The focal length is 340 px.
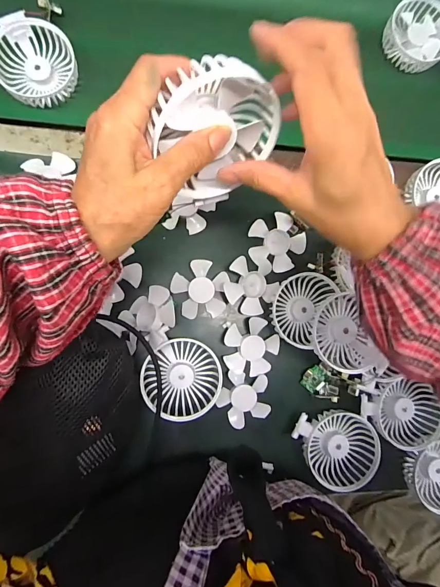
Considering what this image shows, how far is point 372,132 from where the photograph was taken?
19.0 cm

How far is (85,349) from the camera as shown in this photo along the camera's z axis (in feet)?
0.950

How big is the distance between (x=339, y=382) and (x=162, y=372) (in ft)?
0.714

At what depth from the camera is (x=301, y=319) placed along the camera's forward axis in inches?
16.17

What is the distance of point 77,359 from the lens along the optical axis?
0.286 m

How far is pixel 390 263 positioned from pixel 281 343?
0.736 feet

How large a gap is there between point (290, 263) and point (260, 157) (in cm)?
18.6

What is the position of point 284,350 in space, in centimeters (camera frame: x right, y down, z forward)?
(8.0, 7.2, 41.9)

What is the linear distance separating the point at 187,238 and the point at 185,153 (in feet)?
0.688

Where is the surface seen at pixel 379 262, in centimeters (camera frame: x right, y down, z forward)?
(10.2, -2.0, 21.4)

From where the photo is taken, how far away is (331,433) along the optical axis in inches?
16.44

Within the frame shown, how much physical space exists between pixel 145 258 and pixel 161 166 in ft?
0.713

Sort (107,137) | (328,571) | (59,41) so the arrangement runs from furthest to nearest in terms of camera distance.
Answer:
(59,41)
(328,571)
(107,137)

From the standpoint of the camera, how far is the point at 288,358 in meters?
0.420

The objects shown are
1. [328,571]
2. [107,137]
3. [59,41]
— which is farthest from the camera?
[59,41]

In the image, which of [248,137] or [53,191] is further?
[248,137]

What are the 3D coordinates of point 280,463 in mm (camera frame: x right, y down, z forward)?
(74, 206, 407)

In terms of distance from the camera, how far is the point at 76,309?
19.7cm

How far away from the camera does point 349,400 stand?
0.413 meters

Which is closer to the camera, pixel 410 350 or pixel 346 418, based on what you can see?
pixel 410 350

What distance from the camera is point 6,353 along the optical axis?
19.3 centimetres

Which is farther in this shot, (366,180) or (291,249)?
(291,249)

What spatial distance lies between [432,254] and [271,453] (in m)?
0.308
